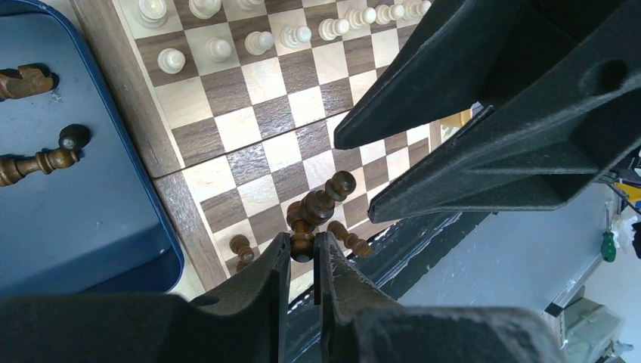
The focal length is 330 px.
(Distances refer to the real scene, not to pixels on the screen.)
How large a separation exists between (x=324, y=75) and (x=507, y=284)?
1.792 feet

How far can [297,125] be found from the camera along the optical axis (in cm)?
27.4

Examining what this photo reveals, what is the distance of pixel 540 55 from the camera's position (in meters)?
0.119

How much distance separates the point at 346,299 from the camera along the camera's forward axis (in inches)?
2.94

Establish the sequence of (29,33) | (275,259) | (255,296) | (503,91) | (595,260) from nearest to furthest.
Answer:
(255,296)
(275,259)
(503,91)
(29,33)
(595,260)

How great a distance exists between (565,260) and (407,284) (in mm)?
496

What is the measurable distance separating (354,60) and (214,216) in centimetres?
17.8

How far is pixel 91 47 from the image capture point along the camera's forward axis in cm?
19.2

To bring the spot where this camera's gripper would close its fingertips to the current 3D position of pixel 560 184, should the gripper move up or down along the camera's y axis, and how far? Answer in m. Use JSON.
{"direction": "up", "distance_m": 0.025}

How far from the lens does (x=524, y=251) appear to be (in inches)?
23.56

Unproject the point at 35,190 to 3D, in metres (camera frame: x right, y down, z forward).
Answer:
(-0.193, 0.004, 0.214)

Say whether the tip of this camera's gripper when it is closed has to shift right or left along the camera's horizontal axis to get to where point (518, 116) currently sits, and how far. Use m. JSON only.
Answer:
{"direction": "right", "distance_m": 0.064}

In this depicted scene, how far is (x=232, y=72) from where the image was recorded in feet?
0.774

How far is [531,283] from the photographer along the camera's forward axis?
65.4 centimetres

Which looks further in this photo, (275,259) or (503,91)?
(503,91)

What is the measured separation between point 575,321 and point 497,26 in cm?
226.2

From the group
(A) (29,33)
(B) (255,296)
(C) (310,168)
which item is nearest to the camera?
(B) (255,296)

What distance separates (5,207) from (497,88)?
0.974 ft

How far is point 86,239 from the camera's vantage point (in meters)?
0.237

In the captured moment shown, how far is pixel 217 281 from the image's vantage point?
27.7 centimetres

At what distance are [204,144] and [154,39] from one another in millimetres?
74

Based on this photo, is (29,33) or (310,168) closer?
(29,33)

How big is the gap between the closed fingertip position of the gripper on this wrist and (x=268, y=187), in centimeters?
13.6

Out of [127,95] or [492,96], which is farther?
[127,95]

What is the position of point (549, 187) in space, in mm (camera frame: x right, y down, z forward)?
(90, 1, 130)

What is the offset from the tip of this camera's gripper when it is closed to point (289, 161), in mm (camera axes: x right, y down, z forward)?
(-23, -45, 132)

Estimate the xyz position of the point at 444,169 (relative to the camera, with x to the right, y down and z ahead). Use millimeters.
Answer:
(40, -5, 108)
